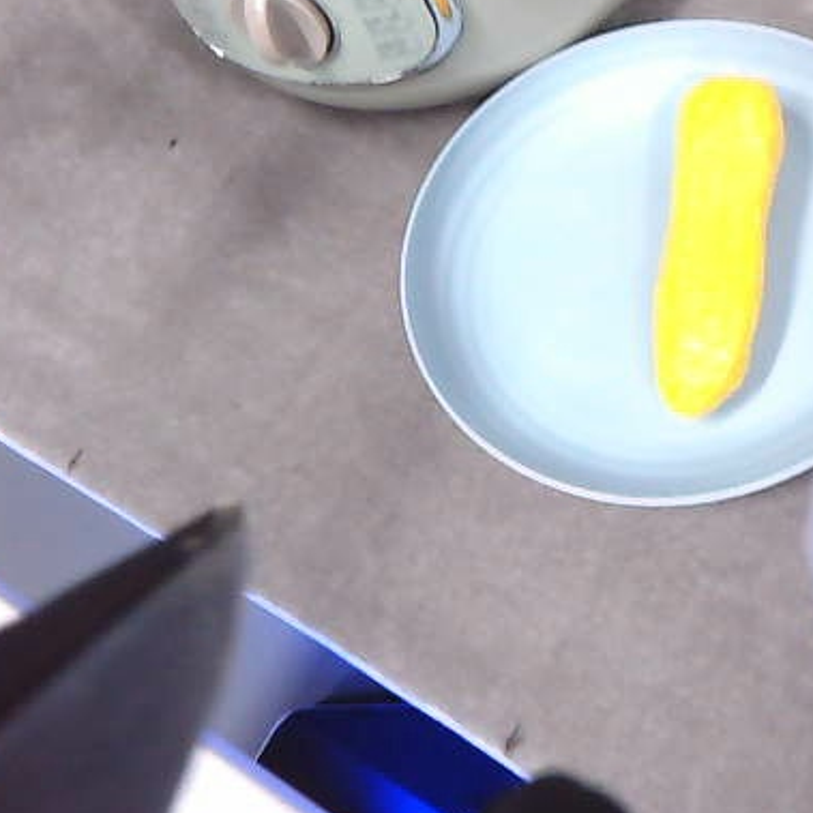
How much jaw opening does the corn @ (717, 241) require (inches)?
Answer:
~1.4 in.
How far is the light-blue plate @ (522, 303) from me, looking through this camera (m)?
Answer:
~0.377 m.
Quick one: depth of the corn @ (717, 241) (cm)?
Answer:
~33.3 cm.
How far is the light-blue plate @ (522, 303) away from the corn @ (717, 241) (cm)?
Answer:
~8.4 cm.
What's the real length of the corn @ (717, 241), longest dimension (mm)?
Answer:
~126 mm.
